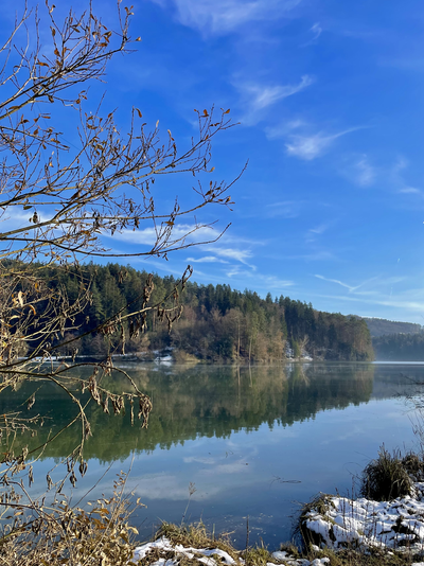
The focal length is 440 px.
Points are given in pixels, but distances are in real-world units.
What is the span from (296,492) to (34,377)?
7.86m

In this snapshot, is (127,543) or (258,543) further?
(258,543)

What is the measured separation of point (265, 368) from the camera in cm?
5972

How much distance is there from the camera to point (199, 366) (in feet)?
197

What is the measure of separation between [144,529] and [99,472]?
11.1ft

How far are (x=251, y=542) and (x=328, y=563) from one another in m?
1.50

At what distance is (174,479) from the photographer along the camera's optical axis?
959 centimetres

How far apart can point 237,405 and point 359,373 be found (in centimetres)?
3339

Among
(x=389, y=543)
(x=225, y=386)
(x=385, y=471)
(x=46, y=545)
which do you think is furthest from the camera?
(x=225, y=386)

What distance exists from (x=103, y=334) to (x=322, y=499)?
261 inches

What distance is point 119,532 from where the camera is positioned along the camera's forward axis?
12.0 ft

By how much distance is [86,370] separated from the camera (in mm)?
39257

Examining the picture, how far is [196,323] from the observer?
73265 millimetres

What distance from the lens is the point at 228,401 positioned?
24.1 meters

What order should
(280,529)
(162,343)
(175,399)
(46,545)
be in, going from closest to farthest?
(46,545), (280,529), (175,399), (162,343)

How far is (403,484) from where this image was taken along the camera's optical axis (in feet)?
27.1

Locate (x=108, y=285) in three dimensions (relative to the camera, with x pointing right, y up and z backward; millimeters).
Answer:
(-12751, -427, -53589)

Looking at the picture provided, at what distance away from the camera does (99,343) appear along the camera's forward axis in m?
38.3

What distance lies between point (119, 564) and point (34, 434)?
6.00 feet

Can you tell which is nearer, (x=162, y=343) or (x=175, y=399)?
(x=175, y=399)

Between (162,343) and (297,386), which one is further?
(162,343)

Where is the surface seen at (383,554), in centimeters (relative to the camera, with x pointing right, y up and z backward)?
(208, -331, -533)

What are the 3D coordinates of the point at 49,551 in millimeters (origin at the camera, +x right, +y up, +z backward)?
(-1269, -2100, -3358)
